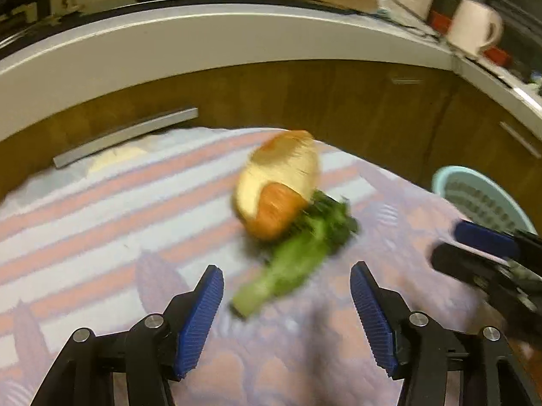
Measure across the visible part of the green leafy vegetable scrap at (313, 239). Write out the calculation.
Real size ≈ 8.5 cm
Edge pixels: (258, 311), (345, 200)
Size in pixels = √((345 - 258)² + (311 - 200)²) = 141 px
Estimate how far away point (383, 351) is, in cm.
7.1
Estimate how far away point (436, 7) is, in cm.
86.4
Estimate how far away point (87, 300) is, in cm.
11.2
